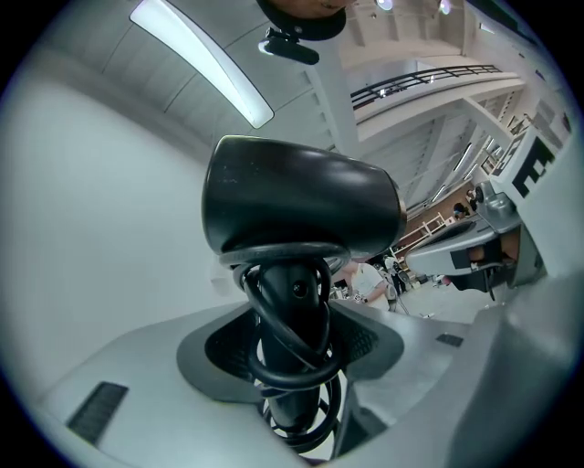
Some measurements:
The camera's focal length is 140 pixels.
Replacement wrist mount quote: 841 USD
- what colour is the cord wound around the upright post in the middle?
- The cord is black.
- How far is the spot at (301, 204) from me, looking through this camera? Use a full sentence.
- The range from the camera to the spot at (301, 204) is 80 millimeters.
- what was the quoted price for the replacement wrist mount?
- The quote was 841 USD.
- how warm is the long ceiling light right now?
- Can't tell its temperature from a photo.
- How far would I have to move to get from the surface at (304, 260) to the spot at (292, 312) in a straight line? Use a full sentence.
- The surface at (304, 260) and the spot at (292, 312) are 36 millimeters apart.
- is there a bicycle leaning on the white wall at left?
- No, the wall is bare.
